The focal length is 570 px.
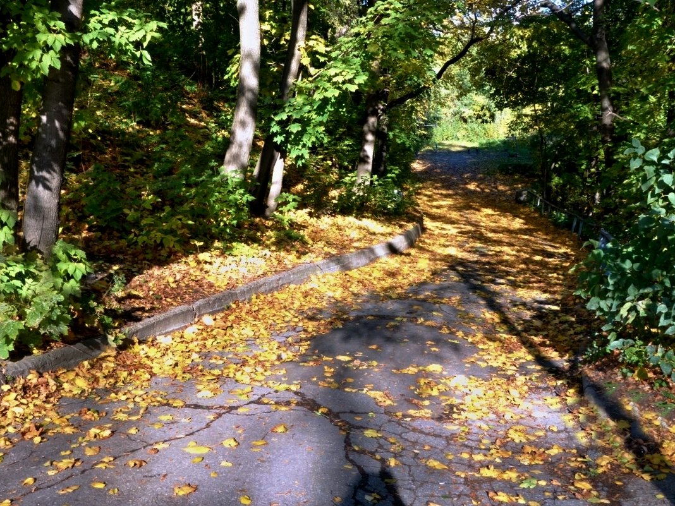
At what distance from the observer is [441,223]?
69.0 feet

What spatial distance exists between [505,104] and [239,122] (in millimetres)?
21064

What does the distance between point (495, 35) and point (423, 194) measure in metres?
8.63

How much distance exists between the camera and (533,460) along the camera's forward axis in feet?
14.4

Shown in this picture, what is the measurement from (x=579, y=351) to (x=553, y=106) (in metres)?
21.0

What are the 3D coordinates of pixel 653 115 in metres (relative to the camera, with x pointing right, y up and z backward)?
(7.32, 3.17, -13.29)

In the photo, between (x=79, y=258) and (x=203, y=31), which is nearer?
(x=79, y=258)

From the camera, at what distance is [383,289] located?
10.3 metres

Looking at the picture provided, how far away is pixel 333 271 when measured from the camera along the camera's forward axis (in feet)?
35.7

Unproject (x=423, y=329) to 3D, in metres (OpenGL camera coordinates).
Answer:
(1.16, -1.03, -7.71)

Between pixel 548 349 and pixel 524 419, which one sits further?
pixel 548 349

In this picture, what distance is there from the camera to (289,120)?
1132cm

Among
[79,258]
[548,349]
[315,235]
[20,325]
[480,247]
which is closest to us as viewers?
[20,325]

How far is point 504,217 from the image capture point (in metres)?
23.6

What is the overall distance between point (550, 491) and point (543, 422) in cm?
123

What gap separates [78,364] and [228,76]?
26.5ft

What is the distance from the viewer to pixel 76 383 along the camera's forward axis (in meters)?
5.11

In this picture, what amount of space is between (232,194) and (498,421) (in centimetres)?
610

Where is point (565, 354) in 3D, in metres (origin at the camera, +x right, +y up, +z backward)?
(2.77, -1.23, -6.97)

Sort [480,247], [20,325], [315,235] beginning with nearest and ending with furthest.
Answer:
[20,325] → [315,235] → [480,247]

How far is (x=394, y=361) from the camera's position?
6.46 meters

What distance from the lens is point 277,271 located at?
31.6 ft

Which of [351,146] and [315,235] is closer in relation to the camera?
[315,235]
